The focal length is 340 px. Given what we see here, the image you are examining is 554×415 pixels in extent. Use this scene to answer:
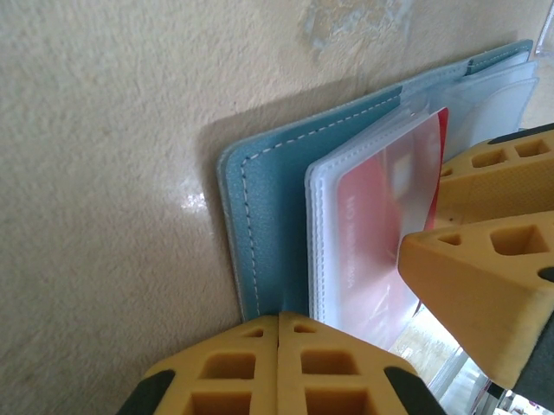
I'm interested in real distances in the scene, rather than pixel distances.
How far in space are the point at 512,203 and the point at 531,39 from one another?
0.104 meters

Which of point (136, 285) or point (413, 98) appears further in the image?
point (413, 98)

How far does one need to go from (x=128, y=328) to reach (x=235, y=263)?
0.025m

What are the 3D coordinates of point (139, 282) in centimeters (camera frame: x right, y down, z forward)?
(-2.5, 1.5, 6.4)

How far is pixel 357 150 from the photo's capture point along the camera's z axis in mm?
75

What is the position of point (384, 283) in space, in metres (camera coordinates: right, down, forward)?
(0.034, 0.024, 0.104)

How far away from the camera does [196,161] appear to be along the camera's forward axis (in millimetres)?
63

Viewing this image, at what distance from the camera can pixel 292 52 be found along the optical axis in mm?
69

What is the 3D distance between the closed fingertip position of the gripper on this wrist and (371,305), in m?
0.031

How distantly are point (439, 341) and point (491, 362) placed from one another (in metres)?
0.202

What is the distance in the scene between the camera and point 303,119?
7.5cm

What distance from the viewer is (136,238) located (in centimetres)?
6.0

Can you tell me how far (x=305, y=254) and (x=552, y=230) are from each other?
5.7 cm

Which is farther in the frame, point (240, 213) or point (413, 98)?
point (413, 98)

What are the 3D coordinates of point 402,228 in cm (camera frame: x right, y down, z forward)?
(3.8, 0.7, 10.0)

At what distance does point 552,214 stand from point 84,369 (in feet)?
0.356

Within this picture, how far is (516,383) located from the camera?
8.0 cm

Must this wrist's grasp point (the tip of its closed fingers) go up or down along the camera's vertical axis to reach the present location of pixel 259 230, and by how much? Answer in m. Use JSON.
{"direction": "up", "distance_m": 0.029}

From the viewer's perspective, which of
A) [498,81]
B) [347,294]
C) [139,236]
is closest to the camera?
[139,236]

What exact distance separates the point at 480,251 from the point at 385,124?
3.9 cm

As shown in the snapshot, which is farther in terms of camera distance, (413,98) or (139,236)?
(413,98)

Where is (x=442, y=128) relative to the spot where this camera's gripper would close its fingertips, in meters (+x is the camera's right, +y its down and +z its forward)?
(0.049, -0.057, 0.005)

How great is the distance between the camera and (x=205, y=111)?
60 millimetres

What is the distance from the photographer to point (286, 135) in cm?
7.0

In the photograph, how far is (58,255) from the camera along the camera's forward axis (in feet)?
0.172

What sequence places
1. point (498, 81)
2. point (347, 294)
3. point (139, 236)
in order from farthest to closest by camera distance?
point (498, 81)
point (347, 294)
point (139, 236)

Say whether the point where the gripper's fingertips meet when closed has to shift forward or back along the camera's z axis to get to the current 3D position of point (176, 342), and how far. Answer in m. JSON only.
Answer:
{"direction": "back", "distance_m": 0.018}
